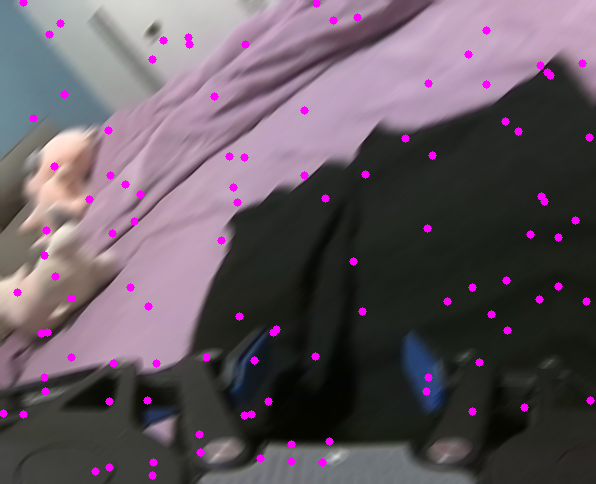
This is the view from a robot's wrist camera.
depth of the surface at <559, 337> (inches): 4.9
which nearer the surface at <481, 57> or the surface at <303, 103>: surface at <481, 57>
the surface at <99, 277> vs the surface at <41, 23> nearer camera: surface at <99, 277>
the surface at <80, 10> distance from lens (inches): 68.8
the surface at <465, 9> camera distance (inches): 18.6
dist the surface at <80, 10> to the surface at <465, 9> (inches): 90.3
